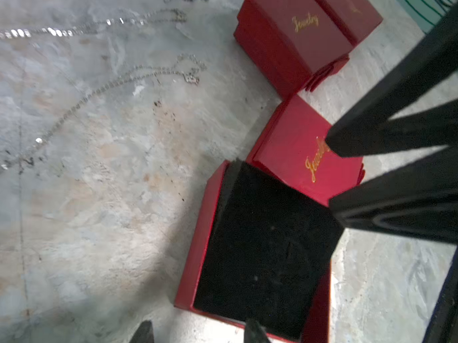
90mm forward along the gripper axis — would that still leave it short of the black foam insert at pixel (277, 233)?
No.
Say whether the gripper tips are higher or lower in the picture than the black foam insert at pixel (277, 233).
Lower.
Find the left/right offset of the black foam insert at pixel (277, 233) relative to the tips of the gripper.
4cm to the right.
